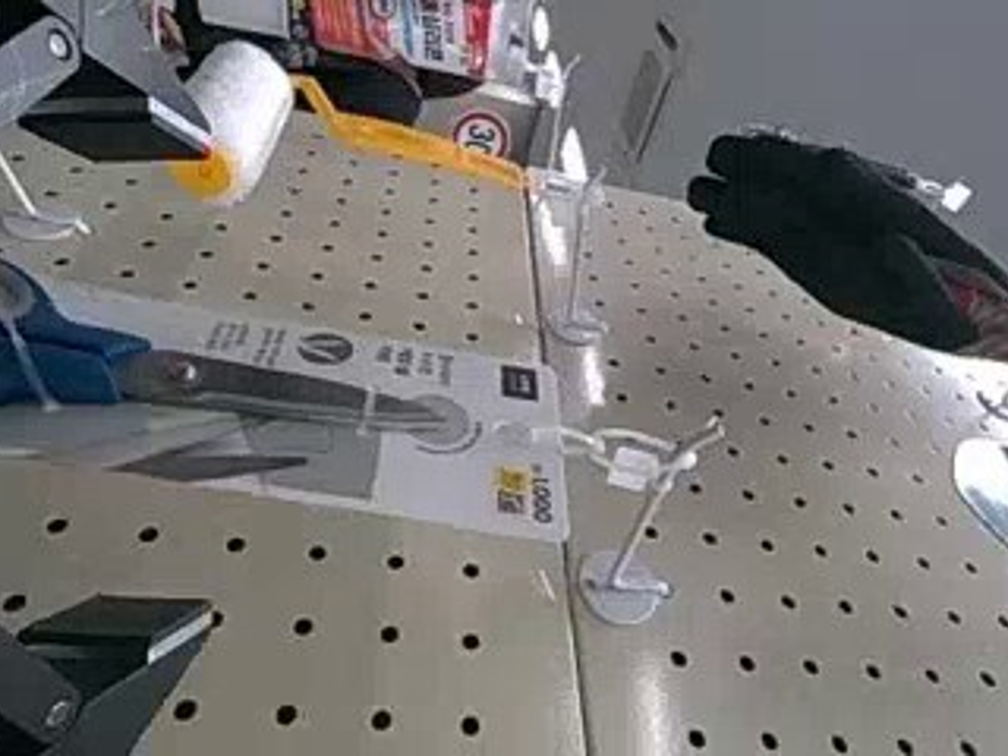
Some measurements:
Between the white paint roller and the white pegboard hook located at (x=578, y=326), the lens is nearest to the white paint roller.
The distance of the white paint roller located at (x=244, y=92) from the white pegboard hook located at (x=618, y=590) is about 26cm.
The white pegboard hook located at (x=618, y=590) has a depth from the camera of 27cm.
